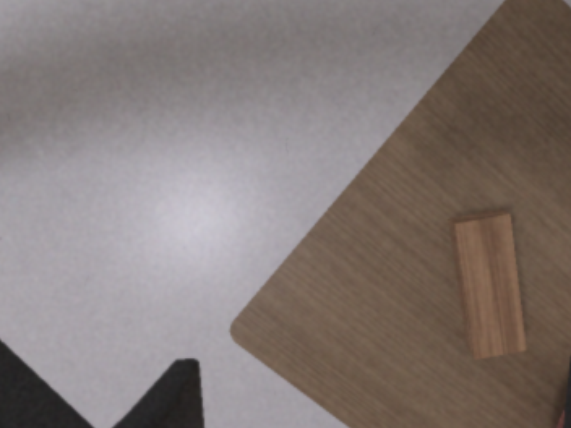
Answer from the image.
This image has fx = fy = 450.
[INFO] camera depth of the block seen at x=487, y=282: 30.8 cm.
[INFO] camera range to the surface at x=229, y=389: 37.1 cm.
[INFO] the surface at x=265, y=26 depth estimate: 32.3 cm.
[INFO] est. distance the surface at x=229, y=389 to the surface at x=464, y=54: 31.1 cm.
